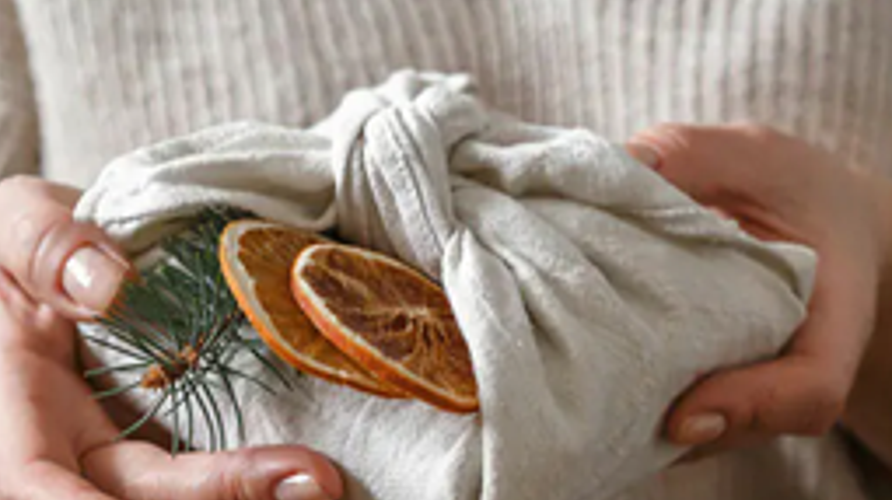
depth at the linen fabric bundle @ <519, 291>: 688 mm
